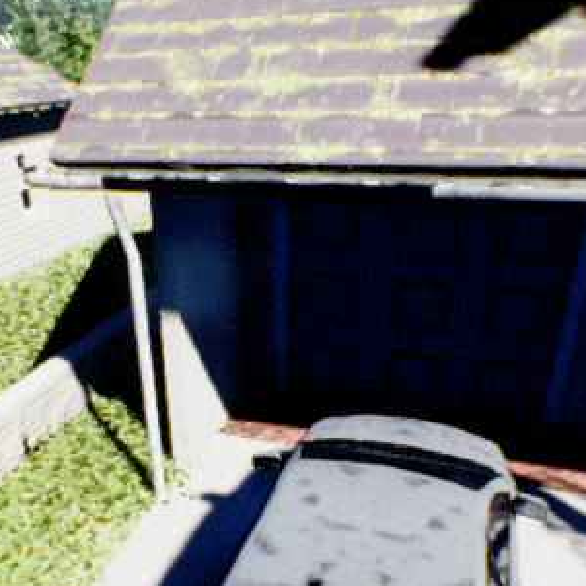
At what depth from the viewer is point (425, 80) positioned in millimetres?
4878

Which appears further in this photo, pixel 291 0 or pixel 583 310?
pixel 583 310

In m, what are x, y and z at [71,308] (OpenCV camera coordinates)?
(-4.26, 0.33, 11.64)

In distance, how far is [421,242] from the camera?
748 cm

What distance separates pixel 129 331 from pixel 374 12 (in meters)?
5.61

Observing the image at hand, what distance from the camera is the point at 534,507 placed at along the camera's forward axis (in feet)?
14.8

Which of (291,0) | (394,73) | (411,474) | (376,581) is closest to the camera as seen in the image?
(376,581)

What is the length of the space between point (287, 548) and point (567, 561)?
11.3ft

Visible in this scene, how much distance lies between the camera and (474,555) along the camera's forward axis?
3437mm

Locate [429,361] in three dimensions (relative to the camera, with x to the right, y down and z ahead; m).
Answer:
(1.66, 0.89, 7.89)

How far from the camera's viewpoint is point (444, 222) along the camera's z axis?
735cm

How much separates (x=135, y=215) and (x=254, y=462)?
15.9m

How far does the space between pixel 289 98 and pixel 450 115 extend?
1209 mm

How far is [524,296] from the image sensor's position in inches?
290

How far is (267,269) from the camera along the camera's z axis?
802 centimetres

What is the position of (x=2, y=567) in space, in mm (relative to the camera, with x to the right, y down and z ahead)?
(-2714, 2557, 5272)

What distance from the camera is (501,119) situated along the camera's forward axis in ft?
14.9

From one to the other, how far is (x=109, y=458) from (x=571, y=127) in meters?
5.52

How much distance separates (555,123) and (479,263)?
3.05 meters

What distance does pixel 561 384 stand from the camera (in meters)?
7.49

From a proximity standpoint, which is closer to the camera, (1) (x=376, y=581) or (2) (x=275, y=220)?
(1) (x=376, y=581)

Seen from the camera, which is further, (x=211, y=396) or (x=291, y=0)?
(x=211, y=396)

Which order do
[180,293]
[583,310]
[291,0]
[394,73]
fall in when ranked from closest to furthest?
[394,73]
[291,0]
[180,293]
[583,310]
